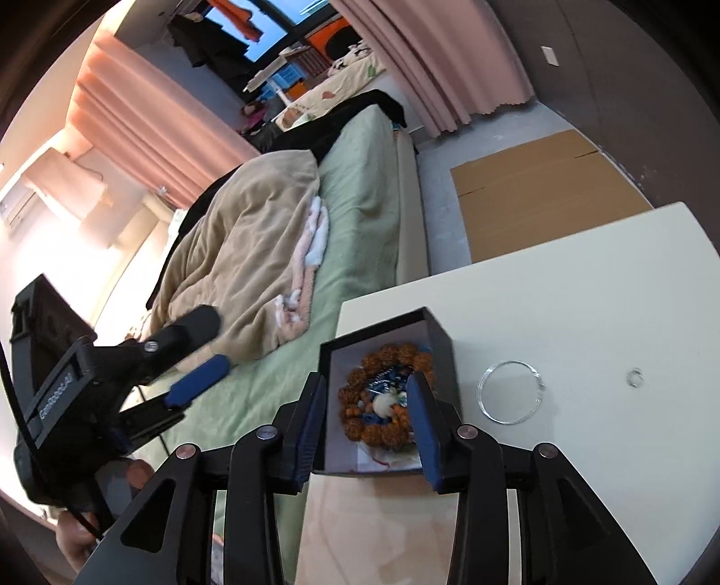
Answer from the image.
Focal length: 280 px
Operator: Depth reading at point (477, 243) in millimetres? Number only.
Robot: 831
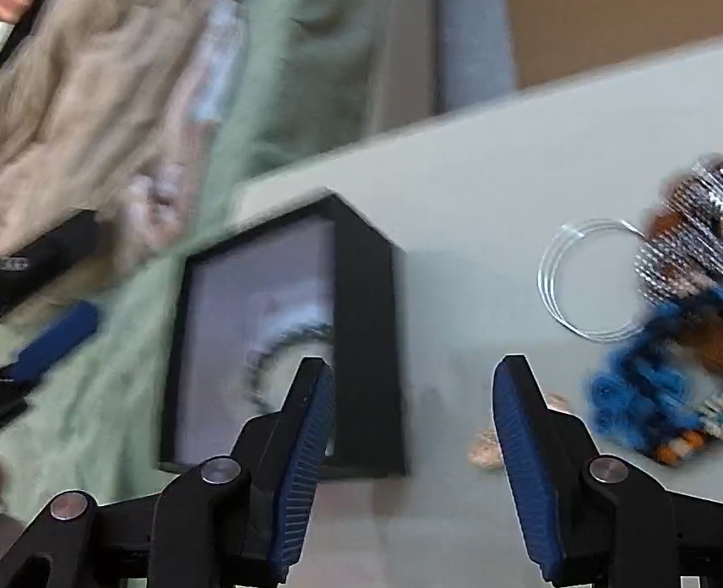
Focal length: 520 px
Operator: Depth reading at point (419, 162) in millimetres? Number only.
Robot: 276
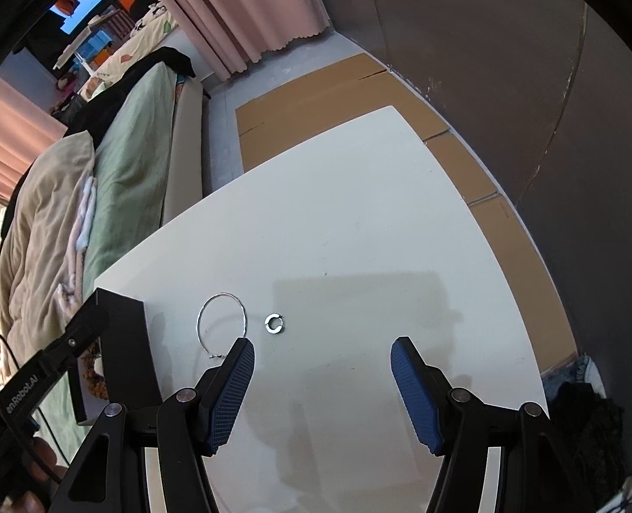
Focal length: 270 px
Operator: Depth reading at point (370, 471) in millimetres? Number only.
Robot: 117
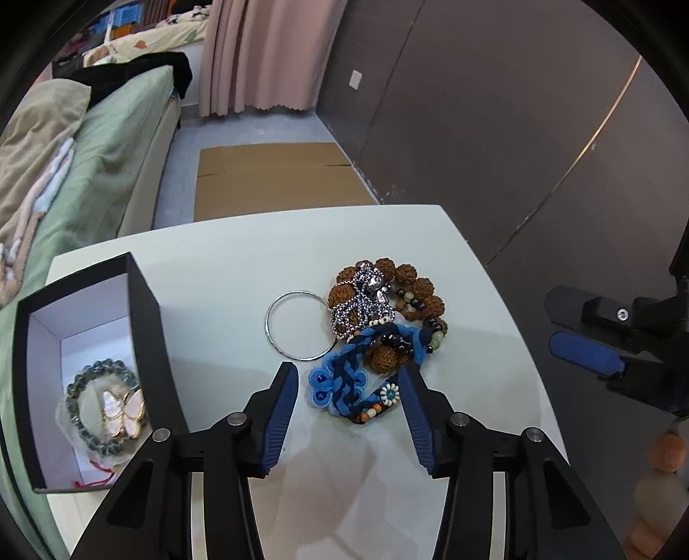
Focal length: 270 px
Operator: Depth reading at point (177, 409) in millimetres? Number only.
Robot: 117
